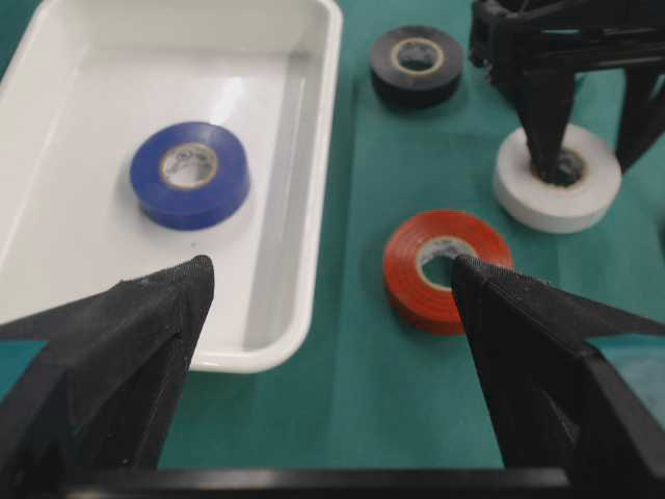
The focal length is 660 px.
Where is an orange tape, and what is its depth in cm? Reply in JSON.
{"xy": [432, 234], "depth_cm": 39.2}
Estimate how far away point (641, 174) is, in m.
0.434
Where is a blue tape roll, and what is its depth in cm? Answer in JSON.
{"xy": [190, 176], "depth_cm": 43.4}
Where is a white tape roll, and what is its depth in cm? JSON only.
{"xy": [546, 207], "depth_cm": 40.0}
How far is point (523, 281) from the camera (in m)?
0.136
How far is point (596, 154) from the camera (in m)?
0.419
